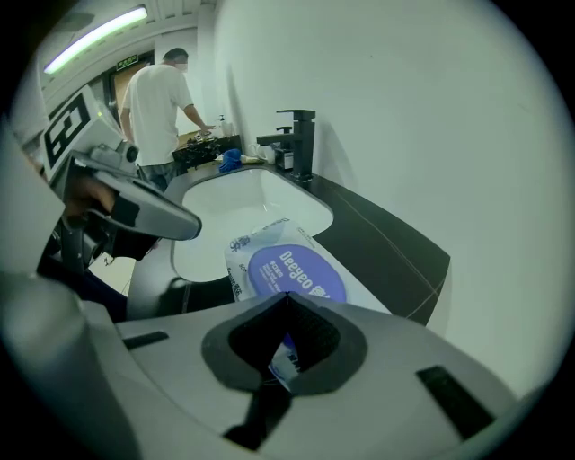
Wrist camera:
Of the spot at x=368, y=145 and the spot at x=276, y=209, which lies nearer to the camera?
The spot at x=368, y=145.

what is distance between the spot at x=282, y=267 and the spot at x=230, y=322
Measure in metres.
0.066 metres.

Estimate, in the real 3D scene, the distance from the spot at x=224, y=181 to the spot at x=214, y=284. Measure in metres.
0.420 metres.

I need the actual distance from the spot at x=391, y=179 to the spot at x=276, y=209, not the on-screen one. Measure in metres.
0.309 metres.

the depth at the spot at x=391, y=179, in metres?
0.215 metres.

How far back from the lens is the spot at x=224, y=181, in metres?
0.454 metres.

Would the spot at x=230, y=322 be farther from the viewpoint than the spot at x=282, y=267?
No.

